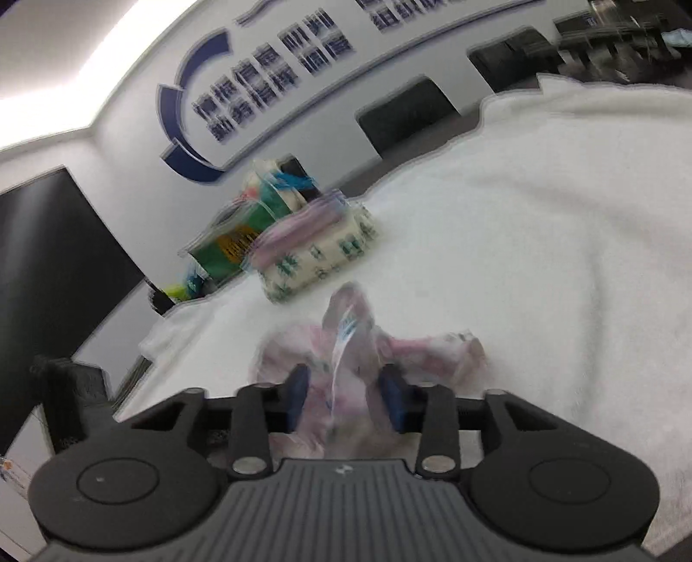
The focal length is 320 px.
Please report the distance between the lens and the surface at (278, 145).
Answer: Looking through the camera, the surface at (278, 145) is about 2.45 metres away.
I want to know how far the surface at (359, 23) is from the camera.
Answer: The z-distance from the camera to the surface at (359, 23) is 1.90 metres.
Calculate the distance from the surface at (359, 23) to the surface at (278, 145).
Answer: Straight-line distance, the surface at (359, 23) to the surface at (278, 145): 1.25 metres.
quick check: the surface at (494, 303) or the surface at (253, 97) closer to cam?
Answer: Of the surface at (494, 303) and the surface at (253, 97), the camera is closer to the surface at (494, 303).
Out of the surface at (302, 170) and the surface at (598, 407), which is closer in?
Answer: The nearer to the camera, of the surface at (302, 170) and the surface at (598, 407), is the surface at (598, 407).
